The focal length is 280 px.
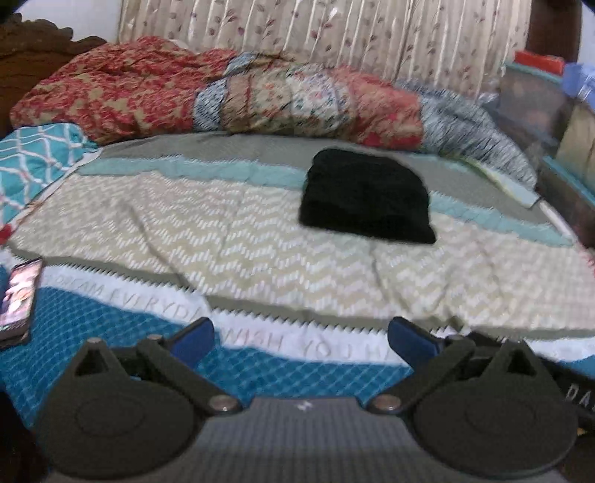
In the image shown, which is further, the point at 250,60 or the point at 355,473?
the point at 250,60

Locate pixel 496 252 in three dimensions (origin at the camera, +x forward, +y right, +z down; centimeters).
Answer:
(42.0, 35.0, -0.6)

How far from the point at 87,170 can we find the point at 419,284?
72.0cm

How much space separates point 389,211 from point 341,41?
111.0 centimetres

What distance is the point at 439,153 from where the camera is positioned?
73.8 centimetres

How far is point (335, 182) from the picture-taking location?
40.8cm

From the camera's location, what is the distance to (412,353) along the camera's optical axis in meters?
0.11

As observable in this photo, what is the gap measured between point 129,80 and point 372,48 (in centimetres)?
105.0

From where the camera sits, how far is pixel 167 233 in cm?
34.4

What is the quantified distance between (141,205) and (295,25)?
1.13m

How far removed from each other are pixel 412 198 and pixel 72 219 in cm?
57.7

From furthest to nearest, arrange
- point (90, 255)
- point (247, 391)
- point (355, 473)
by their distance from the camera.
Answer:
point (90, 255)
point (247, 391)
point (355, 473)

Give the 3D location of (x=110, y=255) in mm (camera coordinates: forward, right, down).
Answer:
(296, -252, 0)

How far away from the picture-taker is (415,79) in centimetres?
111.7

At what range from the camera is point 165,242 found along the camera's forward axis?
331mm

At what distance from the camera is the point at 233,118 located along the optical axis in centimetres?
62.8

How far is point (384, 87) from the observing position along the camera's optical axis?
70.6 centimetres

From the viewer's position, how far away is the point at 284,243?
37.2 centimetres

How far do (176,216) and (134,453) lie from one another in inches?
15.03

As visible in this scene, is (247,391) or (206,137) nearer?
(247,391)

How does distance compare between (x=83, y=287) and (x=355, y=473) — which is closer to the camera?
(x=355, y=473)

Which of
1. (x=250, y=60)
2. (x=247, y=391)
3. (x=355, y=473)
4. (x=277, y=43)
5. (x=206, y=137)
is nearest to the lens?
(x=355, y=473)

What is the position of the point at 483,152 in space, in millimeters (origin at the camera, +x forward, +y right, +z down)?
(719, 578, -335)
